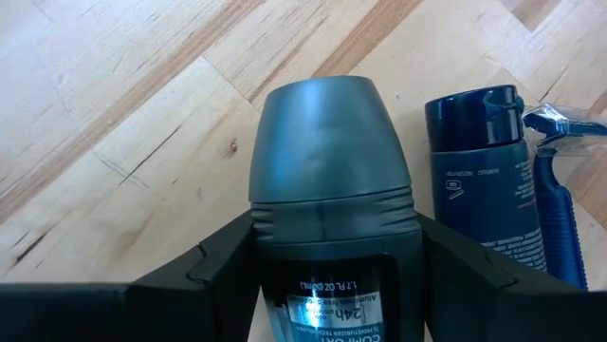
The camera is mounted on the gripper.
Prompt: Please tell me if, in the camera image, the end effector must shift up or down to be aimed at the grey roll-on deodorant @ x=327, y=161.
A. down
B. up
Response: B

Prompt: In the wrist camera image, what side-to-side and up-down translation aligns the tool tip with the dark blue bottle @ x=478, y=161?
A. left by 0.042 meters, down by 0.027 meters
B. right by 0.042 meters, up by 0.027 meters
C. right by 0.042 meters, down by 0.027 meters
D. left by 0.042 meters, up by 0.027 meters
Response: B

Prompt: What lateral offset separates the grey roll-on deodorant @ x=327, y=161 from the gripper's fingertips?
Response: left by 0.004 meters

